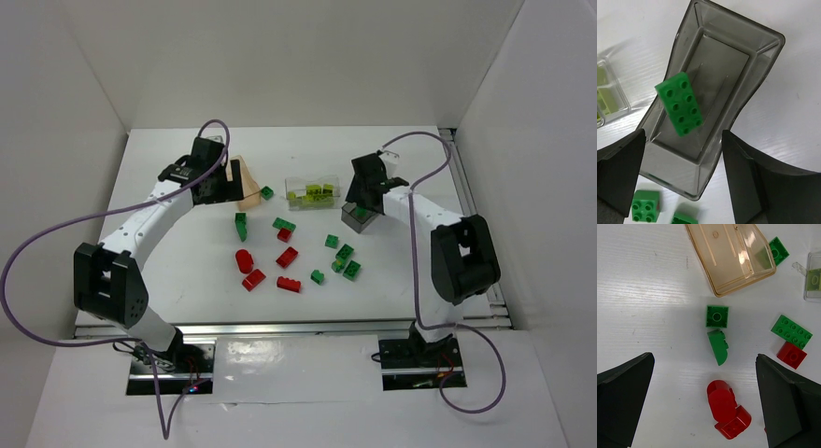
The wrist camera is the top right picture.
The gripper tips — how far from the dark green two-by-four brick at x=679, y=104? 0.03 m
